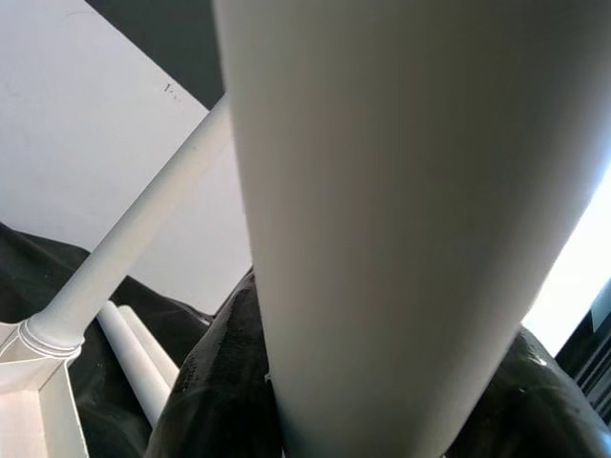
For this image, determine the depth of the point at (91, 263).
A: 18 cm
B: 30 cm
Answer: B: 30 cm
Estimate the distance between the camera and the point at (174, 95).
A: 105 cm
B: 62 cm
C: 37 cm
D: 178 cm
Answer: B: 62 cm
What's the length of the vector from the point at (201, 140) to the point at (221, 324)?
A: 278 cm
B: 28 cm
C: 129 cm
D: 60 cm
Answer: B: 28 cm
